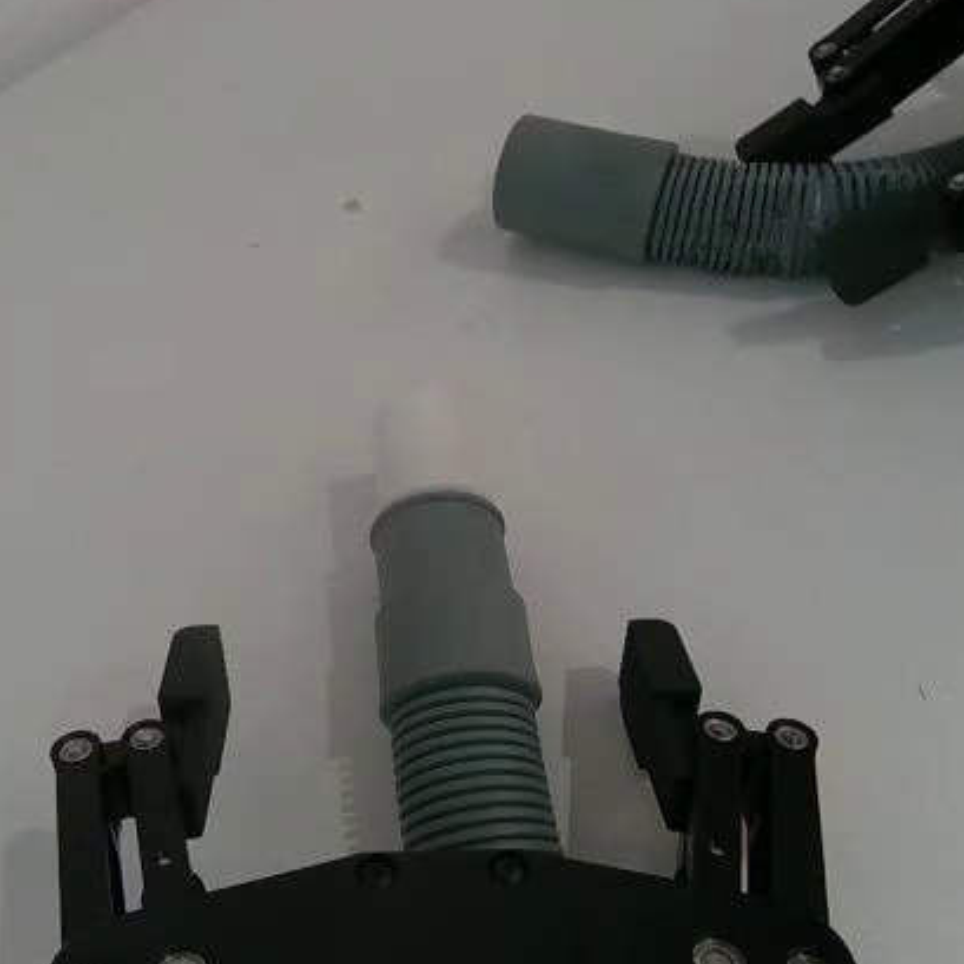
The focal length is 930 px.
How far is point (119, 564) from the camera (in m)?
0.230
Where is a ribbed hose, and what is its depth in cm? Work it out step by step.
Location: (472, 786)
Edge pixels: (396, 781), (543, 764)
Apparent size = √((543 − 396)² + (781 − 764)²) = 148 px
Actual size ≈ 2.5 cm
Distance from the camera = focal length × actual size / apparent size = 930 × 2.5 / 148 = 15.7 cm
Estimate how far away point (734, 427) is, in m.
0.215
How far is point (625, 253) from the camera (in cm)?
24.0
